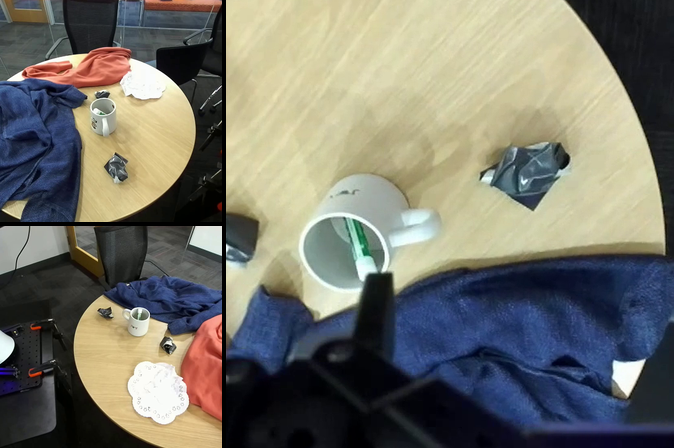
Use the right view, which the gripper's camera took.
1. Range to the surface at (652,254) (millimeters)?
663 mm
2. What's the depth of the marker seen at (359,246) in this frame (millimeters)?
624 mm
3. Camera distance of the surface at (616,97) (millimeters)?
598 mm
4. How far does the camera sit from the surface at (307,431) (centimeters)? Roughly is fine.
11 cm
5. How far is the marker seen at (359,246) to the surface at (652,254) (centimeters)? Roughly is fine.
32 cm
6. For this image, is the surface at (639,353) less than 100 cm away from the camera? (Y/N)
Y
